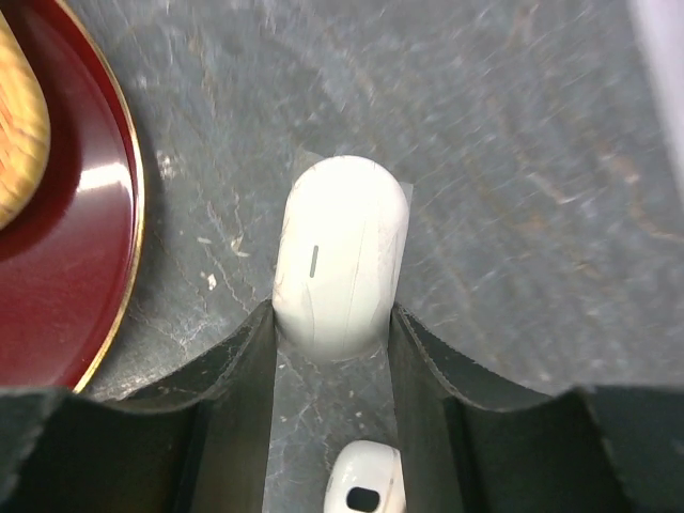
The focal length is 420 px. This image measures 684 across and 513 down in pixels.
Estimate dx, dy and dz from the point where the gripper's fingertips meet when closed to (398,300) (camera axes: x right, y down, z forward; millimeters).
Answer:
(38, 6, 111)

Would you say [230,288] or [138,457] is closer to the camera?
[138,457]

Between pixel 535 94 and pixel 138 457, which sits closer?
pixel 138 457

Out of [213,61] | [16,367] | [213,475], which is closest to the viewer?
[213,475]

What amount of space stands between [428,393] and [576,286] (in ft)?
0.832

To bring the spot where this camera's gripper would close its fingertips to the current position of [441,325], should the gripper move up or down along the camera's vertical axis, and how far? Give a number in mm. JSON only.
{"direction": "down", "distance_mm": 23}

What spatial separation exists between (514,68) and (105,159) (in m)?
0.267

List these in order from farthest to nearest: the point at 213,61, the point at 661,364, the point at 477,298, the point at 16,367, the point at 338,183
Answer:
the point at 661,364 → the point at 477,298 → the point at 213,61 → the point at 16,367 → the point at 338,183

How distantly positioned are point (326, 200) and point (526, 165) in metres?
0.214

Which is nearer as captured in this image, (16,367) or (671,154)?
(16,367)

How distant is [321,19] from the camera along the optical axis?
257 mm

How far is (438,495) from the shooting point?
0.258 feet

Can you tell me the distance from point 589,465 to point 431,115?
10.29 inches

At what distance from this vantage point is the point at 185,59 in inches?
9.35

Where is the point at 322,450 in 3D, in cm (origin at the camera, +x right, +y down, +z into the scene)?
(-1.1, 11.3, 24.4)

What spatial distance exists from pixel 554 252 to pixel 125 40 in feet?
0.979

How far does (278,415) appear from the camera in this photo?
9.44 inches

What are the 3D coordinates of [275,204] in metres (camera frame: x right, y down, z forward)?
(-0.038, -0.031, 0.245)

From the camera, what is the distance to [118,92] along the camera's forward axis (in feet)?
0.665

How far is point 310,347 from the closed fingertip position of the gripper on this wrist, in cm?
2.0

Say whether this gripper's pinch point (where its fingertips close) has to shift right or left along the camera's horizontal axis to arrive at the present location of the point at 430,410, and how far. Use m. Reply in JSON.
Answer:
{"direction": "right", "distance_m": 0.020}

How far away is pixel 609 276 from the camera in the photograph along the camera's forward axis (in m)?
0.298

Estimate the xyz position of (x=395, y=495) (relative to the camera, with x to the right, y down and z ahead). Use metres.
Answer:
(0.031, 0.132, 0.229)

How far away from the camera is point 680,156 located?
31.9 centimetres

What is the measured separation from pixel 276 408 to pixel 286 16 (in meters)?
0.234

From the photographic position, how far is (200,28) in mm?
240

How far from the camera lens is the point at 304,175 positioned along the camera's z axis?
131 millimetres
